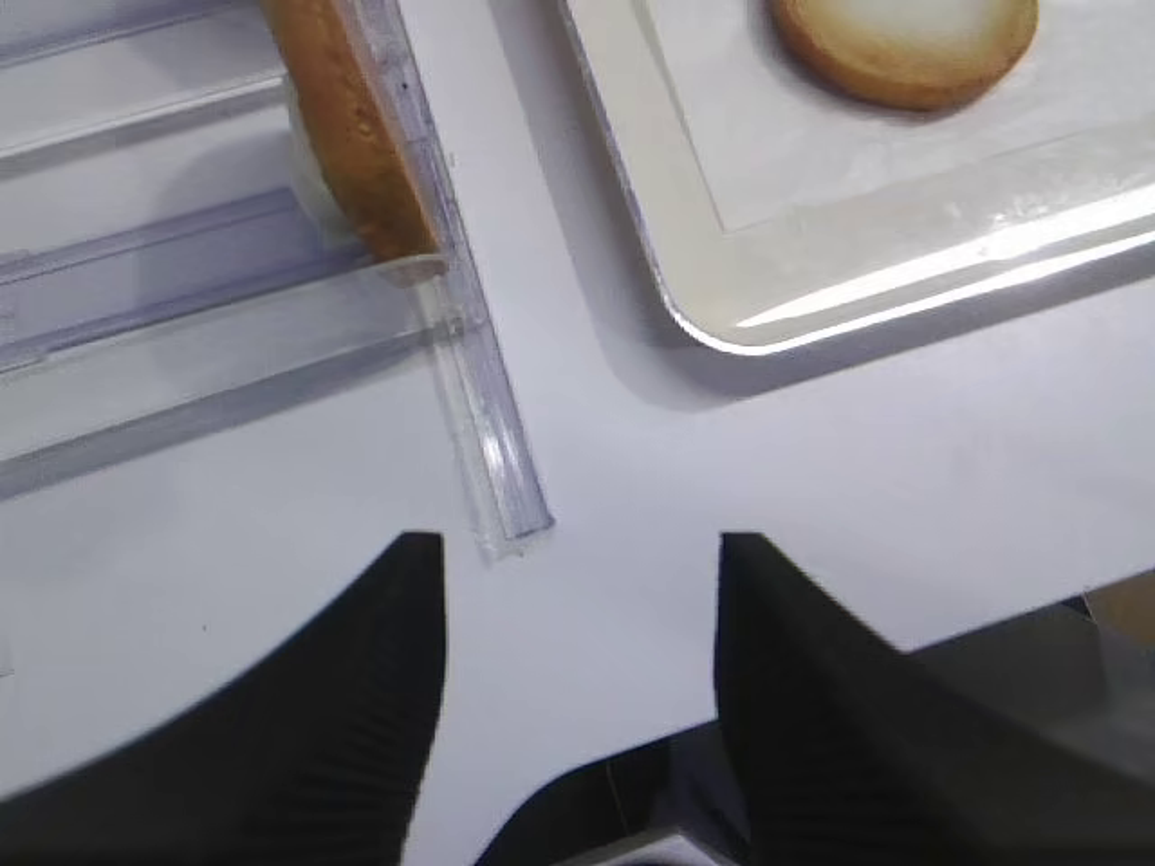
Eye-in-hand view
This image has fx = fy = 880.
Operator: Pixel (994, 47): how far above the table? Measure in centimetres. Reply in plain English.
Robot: Its height is 1.9 centimeters.
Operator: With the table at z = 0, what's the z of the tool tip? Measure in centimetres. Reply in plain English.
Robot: I'd estimate 16.1 centimeters.
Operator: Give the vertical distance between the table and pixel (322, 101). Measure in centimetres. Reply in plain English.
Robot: It's 9.5 centimeters up.
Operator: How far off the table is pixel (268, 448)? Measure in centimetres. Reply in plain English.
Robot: Its height is 0.0 centimeters.
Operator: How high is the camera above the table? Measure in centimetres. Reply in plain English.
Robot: It's 28.6 centimeters up.
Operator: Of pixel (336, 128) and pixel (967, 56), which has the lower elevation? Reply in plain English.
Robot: Pixel (967, 56) is lower.
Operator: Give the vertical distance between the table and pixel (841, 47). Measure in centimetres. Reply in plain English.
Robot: Its height is 1.9 centimeters.
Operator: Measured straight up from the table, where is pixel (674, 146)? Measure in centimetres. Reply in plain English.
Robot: Its height is 0.0 centimeters.
